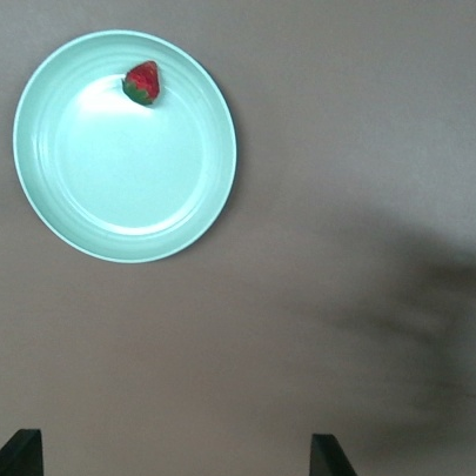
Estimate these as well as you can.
Of the two objects, the red strawberry at column 140, row 82 and the pale mint-green plate at column 127, row 179, the one with the shorter real length is the red strawberry.
The vertical direction in the picture that takes the pale mint-green plate at column 127, row 179 to the red strawberry at column 140, row 82 is up.
To sit at the horizontal centre of the frame, the pale mint-green plate at column 127, row 179 should move right.
